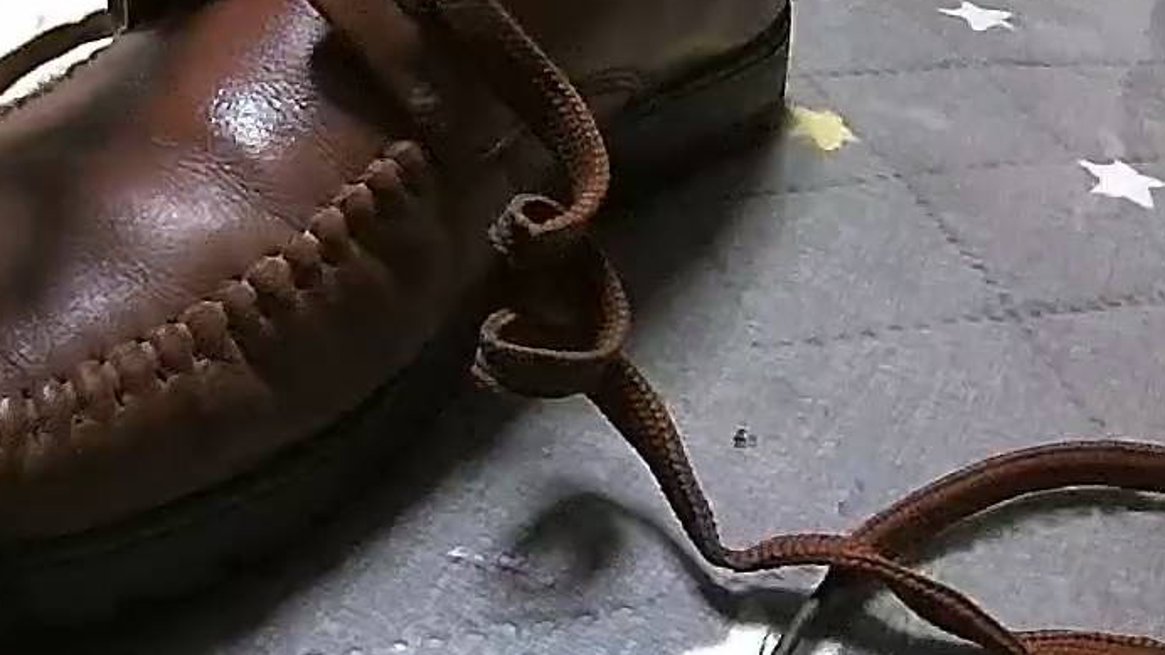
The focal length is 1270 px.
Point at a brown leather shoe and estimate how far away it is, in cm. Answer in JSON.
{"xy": [150, 314], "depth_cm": 15.4}
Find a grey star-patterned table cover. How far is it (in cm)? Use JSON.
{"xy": [1105, 160], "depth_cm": 29.3}
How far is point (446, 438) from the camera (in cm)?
20.7
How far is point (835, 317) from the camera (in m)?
0.236
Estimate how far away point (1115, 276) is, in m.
0.251
